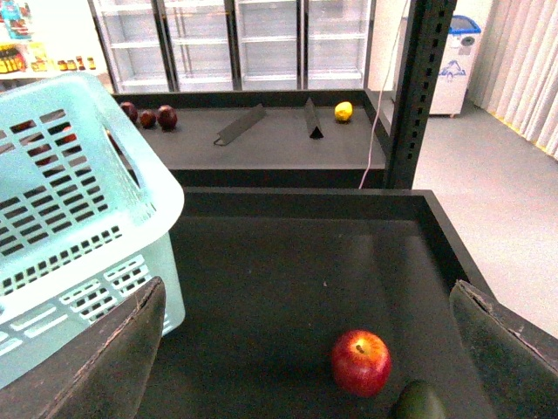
Fingertips: closer than 70 centimeters to the dark green fruit at (x=420, y=404)? Yes or no?
Answer:
Yes.
Fingertips: closer than 74 centimeters to the apple at (x=359, y=361)? Yes or no?
Answer:
Yes.
